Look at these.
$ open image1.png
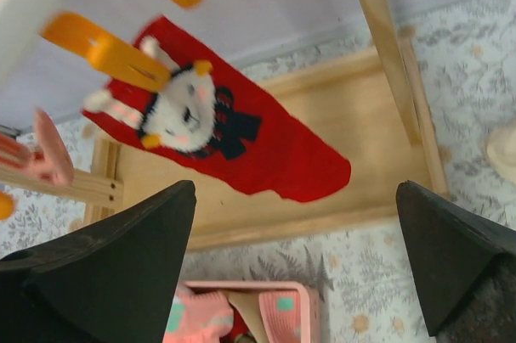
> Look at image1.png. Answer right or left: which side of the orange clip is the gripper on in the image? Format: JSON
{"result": "right"}
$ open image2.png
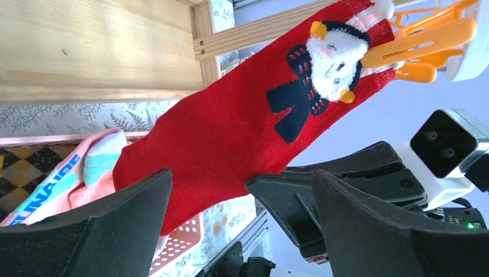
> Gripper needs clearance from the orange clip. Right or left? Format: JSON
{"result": "left"}
